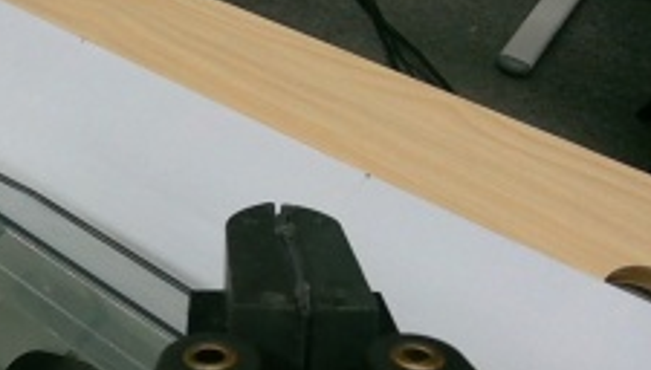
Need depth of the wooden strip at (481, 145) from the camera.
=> 384 millimetres
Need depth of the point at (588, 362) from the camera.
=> 280 millimetres
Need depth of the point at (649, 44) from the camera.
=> 1457 millimetres
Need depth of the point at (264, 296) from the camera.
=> 79 millimetres
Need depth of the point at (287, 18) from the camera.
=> 1427 millimetres
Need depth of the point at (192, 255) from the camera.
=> 294 millimetres
